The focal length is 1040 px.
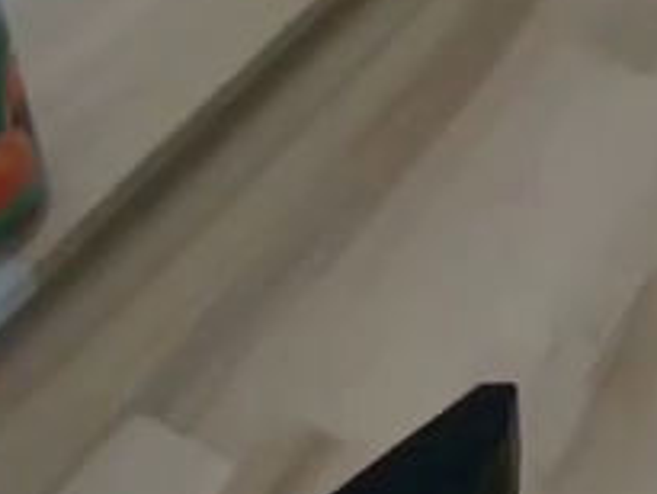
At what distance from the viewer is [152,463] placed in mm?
374

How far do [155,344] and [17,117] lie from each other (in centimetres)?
10.1

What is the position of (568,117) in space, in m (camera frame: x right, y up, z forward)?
(0.112, 0.061, 0.480)

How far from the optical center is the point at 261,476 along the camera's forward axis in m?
0.372

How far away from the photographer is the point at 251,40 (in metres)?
0.429

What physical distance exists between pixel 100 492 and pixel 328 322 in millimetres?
98

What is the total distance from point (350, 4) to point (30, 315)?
21.0cm

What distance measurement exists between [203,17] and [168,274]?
102mm

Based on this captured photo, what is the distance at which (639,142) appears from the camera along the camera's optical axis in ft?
1.550

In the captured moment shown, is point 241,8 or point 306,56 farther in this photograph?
point 306,56

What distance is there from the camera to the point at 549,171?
0.458m

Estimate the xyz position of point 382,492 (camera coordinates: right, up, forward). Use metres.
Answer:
(0.004, -0.019, 0.080)

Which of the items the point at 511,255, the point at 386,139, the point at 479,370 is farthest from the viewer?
the point at 386,139

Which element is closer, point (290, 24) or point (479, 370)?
point (479, 370)

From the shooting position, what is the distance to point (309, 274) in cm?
42.0

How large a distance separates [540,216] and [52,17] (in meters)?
0.203

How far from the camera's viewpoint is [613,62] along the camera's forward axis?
0.505m

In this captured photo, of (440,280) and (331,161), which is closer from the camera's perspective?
(440,280)

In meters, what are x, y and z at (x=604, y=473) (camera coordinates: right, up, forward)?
(0.101, -0.084, 0.374)

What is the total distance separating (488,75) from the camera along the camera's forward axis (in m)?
0.492

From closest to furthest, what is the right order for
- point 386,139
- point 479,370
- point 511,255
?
point 479,370 < point 511,255 < point 386,139

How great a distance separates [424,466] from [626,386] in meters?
0.332

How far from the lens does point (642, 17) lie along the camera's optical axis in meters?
0.527
